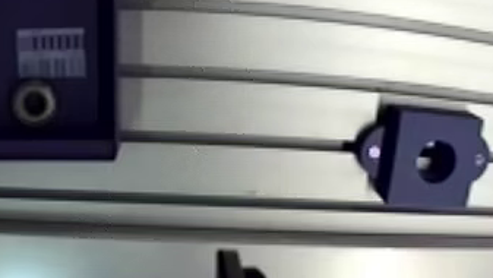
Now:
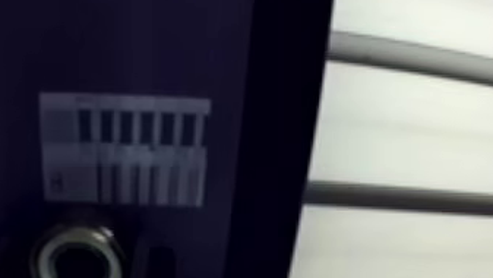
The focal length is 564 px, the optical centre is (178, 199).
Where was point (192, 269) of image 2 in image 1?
[84, 109]
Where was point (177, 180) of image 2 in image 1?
[73, 64]
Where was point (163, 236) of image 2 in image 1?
[69, 92]
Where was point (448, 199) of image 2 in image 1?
[213, 74]
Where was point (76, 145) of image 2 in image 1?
[32, 51]
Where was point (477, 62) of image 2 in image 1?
[213, 3]
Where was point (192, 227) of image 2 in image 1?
[82, 86]
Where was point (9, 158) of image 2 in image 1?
[5, 59]
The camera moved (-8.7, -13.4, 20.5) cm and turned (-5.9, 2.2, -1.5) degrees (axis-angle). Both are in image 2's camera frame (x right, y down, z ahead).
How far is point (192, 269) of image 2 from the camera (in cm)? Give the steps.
Match in image 1: (84, 109)
Lens distortion: small
Without the rotation = (84, 109) rotated by (5.9, -2.2, 1.5) degrees = (62, 45)
Parallax in y = 45 − 269 = -224 px
Pixels from centre = 45 − 199 = -154 px
Depth = (focal length × move down − pixels from centre × move ahead) / parallax = (564 × (-13.4) − (-154) × 20.5) / (-224) = (-7557.6 − (-3157)) / (-224) = -4400.6 / (-224) = 19.6 cm
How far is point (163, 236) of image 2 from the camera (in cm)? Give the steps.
Match in image 1: (69, 92)
Lens distortion: small
Without the rotation = (69, 92) rotated by (5.9, -2.2, 1.5) degrees = (47, 26)
Parallax in y = 26 − 236 = -210 px
Pixels from centre = 26 − 199 = -173 px
Depth = (focal length × move down − pixels from centre × move ahead) / parallax = (564 × (-13.4) − (-173) × 20.5) / (-210) = (-7557.6 − (-3546.5)) / (-210) = -4011.1 / (-210) = 19.1 cm
